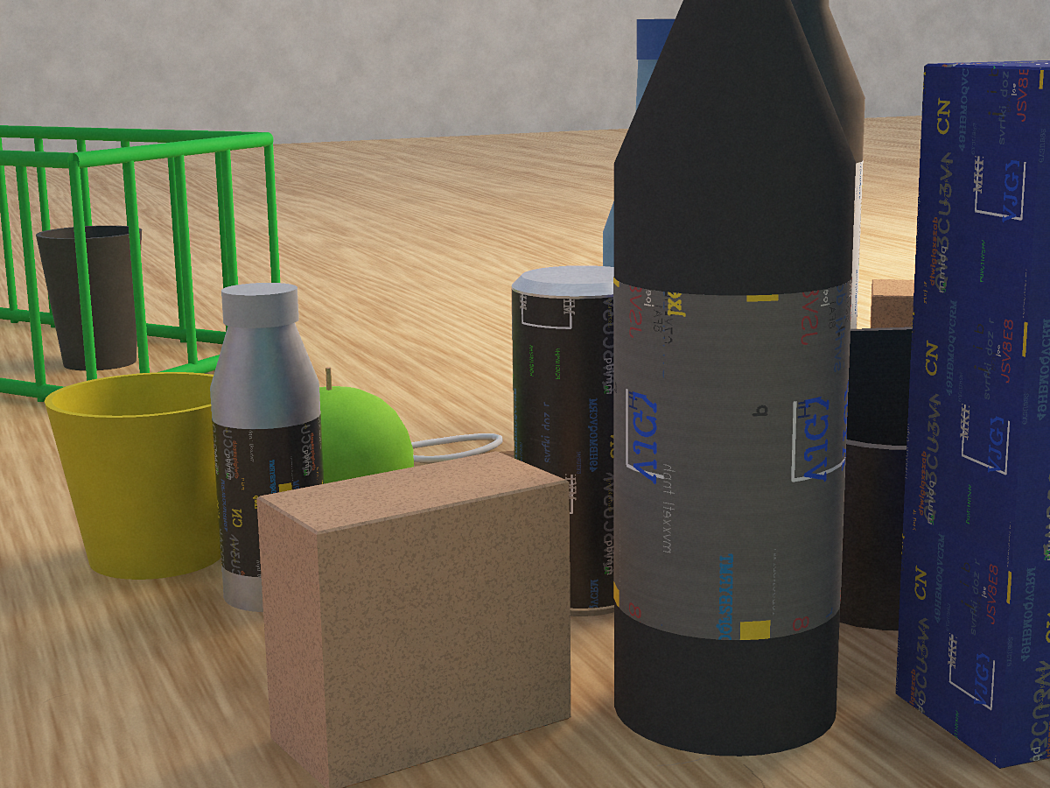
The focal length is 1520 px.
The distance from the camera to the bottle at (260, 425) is 59.8 cm.
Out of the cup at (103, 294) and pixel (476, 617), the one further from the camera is the cup at (103, 294).
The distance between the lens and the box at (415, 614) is 47.4 cm.
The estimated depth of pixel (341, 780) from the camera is 47.1 cm.
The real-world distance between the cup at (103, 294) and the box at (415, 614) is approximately 64.0 cm.
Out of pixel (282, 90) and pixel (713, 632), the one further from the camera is pixel (282, 90).
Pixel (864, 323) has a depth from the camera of 118.4 cm.
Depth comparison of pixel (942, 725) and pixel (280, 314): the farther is pixel (280, 314).
